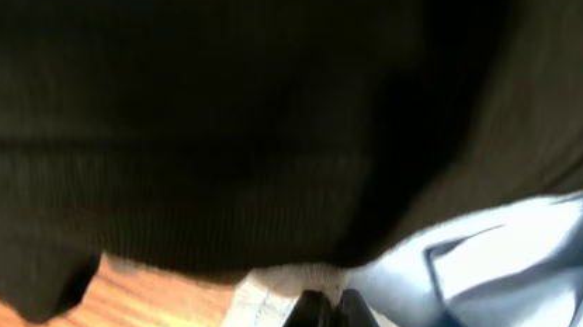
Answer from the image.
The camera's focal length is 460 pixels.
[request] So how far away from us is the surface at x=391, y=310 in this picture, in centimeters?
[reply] It's roughly 18.1 centimeters from the lens.
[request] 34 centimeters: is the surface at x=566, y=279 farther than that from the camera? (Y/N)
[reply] N
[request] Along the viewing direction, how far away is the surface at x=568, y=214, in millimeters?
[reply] About 164 millimeters from the camera.
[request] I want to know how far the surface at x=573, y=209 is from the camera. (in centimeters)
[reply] Its depth is about 16.4 centimeters.
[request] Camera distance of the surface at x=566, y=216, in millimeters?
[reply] It's 165 millimeters away.
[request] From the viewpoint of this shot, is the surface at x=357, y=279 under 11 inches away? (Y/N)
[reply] Y
